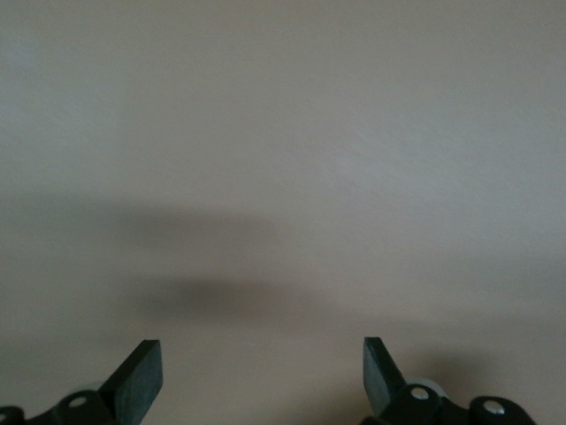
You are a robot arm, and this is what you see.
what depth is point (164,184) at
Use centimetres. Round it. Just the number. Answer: 30
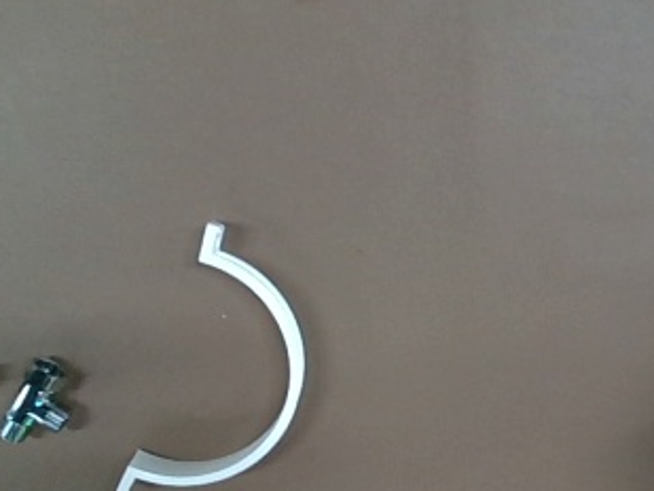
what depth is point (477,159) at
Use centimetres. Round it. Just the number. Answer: 54
